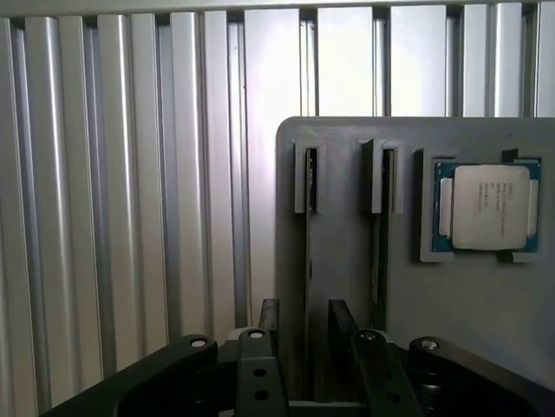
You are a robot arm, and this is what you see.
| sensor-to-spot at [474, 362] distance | 3.5 inches |
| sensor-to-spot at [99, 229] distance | 7.7 inches |
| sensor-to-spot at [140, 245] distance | 7.7 inches |
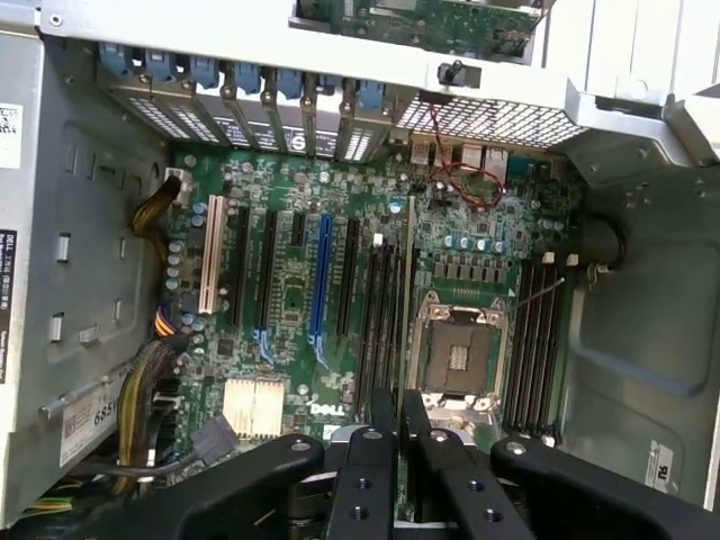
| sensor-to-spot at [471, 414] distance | 14.1 inches |
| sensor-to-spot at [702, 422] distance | 9.4 inches |
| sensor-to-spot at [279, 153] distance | 13.3 inches |
